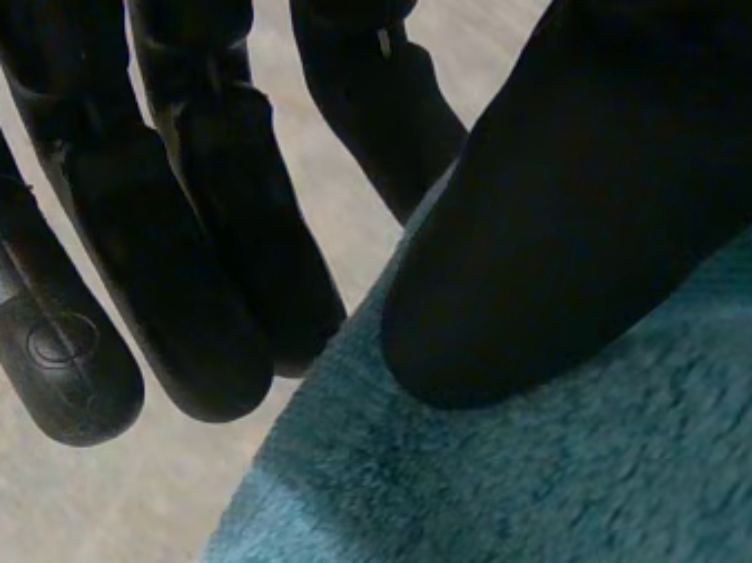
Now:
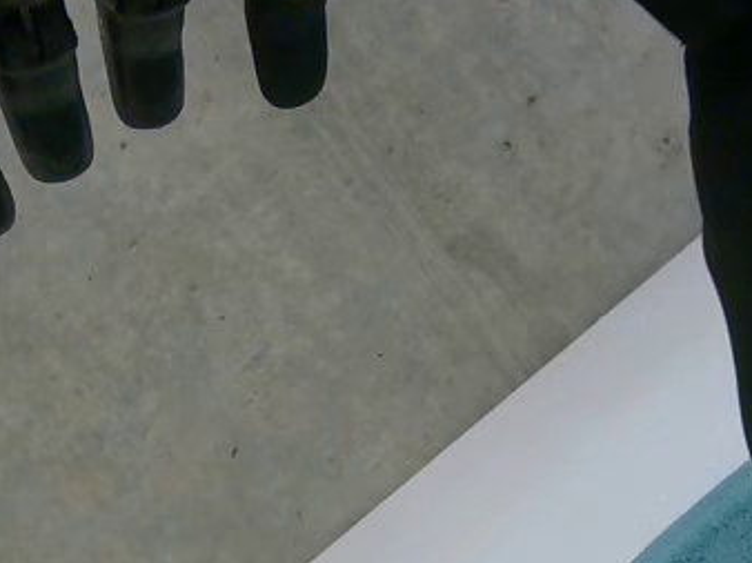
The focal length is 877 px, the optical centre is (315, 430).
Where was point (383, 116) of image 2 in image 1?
out of view
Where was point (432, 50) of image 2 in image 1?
out of view
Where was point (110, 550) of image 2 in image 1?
[175, 463]
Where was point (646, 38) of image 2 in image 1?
out of view
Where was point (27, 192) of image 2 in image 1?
out of view
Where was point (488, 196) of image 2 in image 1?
out of view
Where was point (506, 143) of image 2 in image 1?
out of view
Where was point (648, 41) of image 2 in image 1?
out of view
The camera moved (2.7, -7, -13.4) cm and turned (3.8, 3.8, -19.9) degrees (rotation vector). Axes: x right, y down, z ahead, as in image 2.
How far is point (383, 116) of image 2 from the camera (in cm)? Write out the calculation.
Same point in image 1: out of view, so can't triangulate
Depth: about 64.5 cm
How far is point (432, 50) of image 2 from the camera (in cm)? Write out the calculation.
Same point in image 1: out of view, so can't triangulate
Depth: about 64.9 cm
